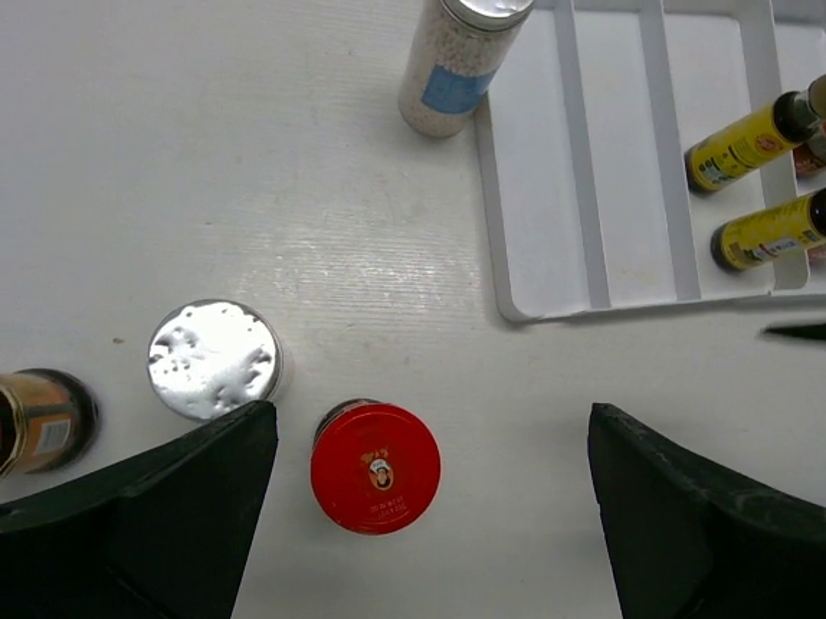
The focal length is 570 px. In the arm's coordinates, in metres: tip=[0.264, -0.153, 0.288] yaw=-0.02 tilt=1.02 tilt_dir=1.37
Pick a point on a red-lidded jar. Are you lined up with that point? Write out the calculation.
Red-lidded jar: at (376, 461)
Going straight down, the gripper lands at: (365, 413)
Gap right in the image ≈ 0.005 m
Gap up in the image ≈ -0.024 m
Image right, in the arm's axes = (cos(yaw), sin(yaw)) = (cos(-0.02), sin(-0.02)) = (1.000, -0.020)
Image up, in the arm's axes = (-sin(yaw), cos(yaw)) = (0.020, 1.000)
Move = gap right × image right + gap up × image up = 0.005 × (1.000, -0.020) + (-0.024) × (0.020, 1.000) = (0.005, -0.024) m
Target = tip + move = (0.264, -0.153) + (0.005, -0.024) = (0.269, -0.177) m
Distance to move = √(0.005² + (-0.024)²) = 0.025 m
Lined up (within 0.02 m)? 0.025 ≥ 0.02, so no
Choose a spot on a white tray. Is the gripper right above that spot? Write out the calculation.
White tray: at (609, 85)
Going straight down, the gripper lands at: (365, 413)
Gap right in the image ≈ 0.215 m
Gap up in the image ≈ 0.276 m
Image right, in the arm's axes = (cos(yaw), sin(yaw)) = (cos(-0.02), sin(-0.02)) = (1.000, -0.020)
Image up, in the arm's axes = (-sin(yaw), cos(yaw)) = (0.020, 1.000)
Move = gap right × image right + gap up × image up = 0.215 × (1.000, -0.020) + 0.276 × (0.020, 1.000) = (0.221, 0.272) m
Target = tip + move = (0.264, -0.153) + (0.221, 0.272) = (0.485, 0.119) m
Distance to move = √(0.221² + 0.272²) = 0.350 m
Lined up (within 0.02 m)? 0.350 ≥ 0.02, so no
